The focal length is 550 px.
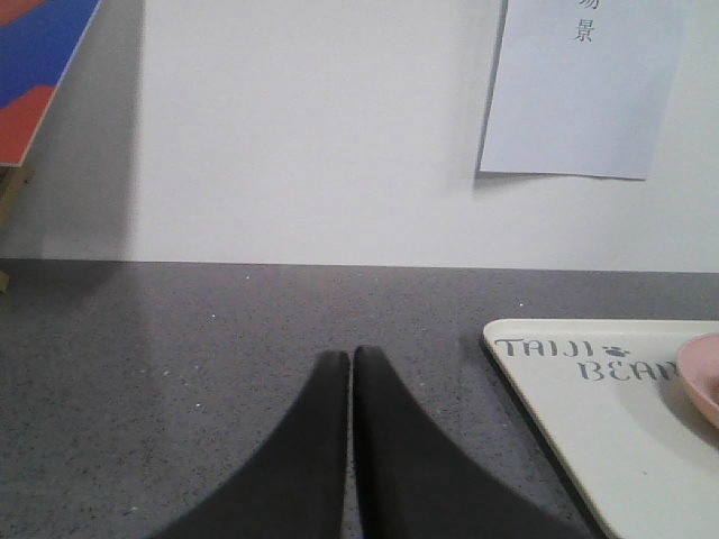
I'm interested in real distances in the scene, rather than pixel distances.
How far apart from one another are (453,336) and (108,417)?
276 mm

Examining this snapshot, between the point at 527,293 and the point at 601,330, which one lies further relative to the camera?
the point at 527,293

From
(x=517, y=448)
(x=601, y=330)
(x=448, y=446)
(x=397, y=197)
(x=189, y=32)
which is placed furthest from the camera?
(x=397, y=197)

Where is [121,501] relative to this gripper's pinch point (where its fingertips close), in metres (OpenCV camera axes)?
(-0.116, 0.099, 0.160)

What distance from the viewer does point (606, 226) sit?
2.186ft

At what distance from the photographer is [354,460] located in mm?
105

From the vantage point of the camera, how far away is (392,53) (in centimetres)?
60.2

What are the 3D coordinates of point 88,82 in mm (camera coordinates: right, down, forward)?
(-281, -175, 595)

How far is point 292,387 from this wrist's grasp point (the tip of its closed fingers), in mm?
281

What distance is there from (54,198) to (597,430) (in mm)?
591

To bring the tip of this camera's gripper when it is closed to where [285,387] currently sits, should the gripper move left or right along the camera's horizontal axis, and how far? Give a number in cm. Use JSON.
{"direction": "left", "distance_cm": 4.5}

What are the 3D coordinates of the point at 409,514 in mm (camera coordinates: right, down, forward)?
(7, 30, 62)

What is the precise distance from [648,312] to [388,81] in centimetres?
35.8

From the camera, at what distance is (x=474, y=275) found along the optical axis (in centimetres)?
64.4

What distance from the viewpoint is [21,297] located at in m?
0.540

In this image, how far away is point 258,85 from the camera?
0.606 meters

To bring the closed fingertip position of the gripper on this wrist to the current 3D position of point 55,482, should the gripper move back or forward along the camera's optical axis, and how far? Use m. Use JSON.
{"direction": "forward", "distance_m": 0.172}

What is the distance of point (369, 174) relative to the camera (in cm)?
64.0

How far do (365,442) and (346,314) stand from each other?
0.430 metres

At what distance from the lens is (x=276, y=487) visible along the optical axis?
0.068 meters

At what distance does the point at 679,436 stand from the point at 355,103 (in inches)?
17.09

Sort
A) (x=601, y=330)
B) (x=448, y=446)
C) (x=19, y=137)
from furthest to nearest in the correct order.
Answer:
(x=601, y=330), (x=19, y=137), (x=448, y=446)

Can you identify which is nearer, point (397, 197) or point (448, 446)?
point (448, 446)

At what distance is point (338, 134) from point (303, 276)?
0.166 m

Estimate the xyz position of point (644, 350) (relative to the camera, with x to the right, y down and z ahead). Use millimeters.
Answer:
(242, 87, 461)

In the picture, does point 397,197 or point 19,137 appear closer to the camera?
point 19,137

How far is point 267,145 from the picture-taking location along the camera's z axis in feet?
2.054
